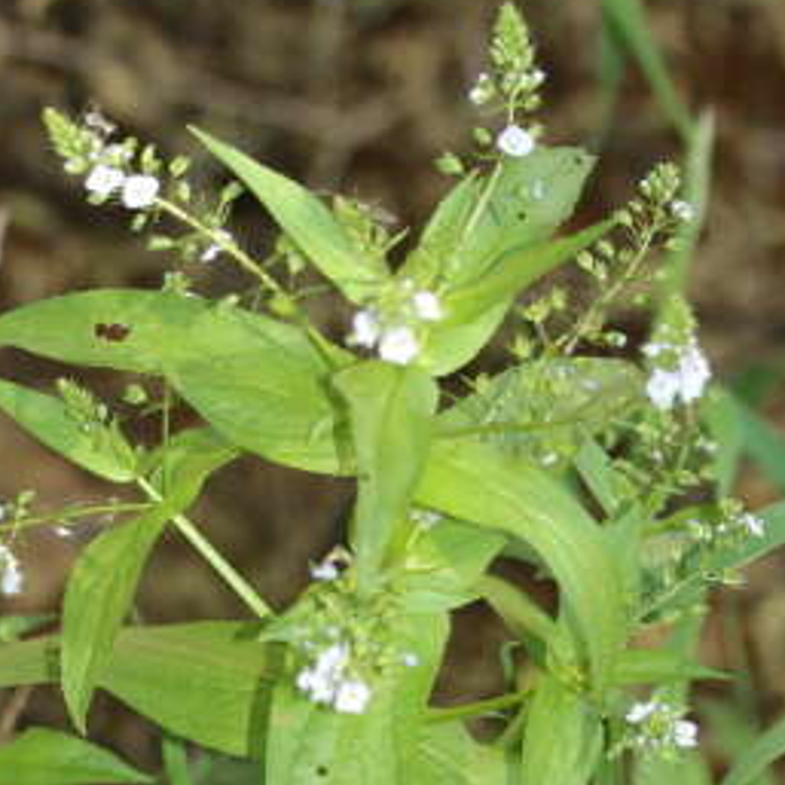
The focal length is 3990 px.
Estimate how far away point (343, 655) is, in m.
0.693
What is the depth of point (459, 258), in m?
0.724
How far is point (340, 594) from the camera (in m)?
0.706
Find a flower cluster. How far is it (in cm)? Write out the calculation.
Position in the image: (508, 87)
Edge pixels: (508, 160), (511, 4)
Apparent size = sqrt((511 - 508)^2 + (160 - 4)^2) = 156 px
True size: about 2.8 cm
Distance = focal length * true size / apparent size = 3990 * 2.8 / 156 = 71.6 cm
